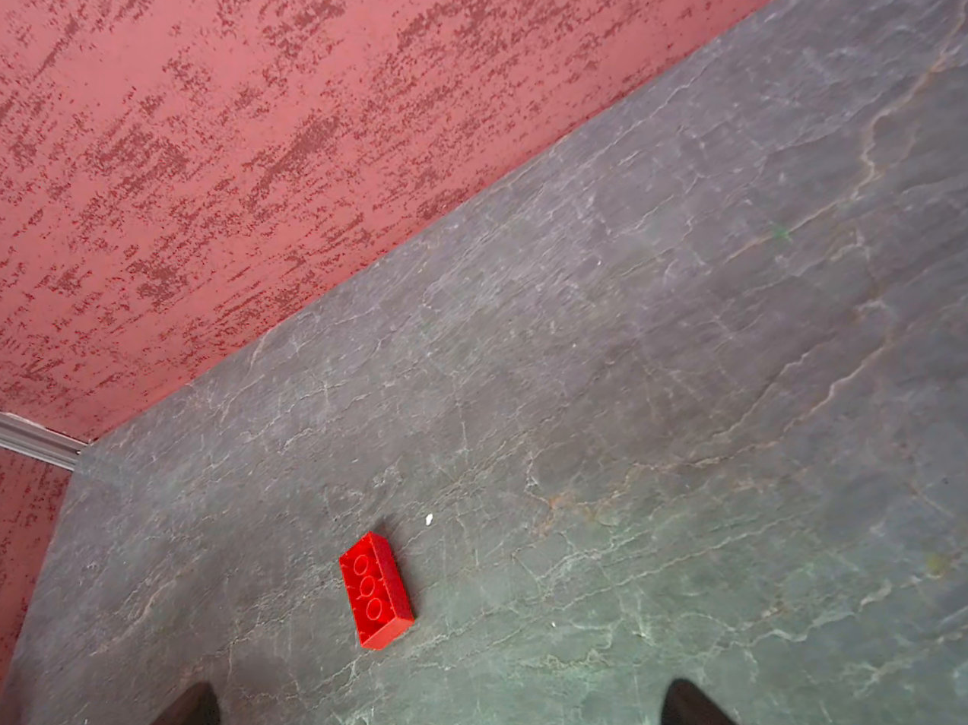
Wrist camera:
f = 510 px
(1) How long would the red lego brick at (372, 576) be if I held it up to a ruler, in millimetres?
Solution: 69
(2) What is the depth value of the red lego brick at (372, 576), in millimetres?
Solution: 347
